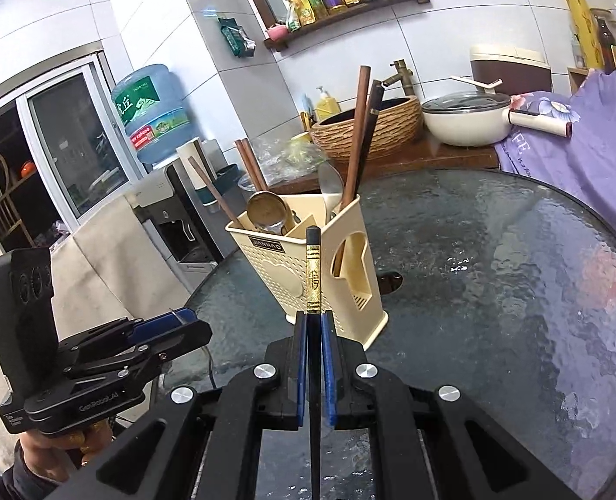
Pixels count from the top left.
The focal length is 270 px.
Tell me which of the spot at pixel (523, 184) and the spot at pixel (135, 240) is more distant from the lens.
the spot at pixel (135, 240)
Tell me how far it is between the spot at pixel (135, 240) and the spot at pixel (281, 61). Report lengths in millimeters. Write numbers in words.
one thousand fifty-eight millimetres
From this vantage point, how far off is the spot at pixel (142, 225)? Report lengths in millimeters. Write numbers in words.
one thousand thirty-seven millimetres
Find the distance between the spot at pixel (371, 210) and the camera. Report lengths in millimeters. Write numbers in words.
five hundred thirty-five millimetres
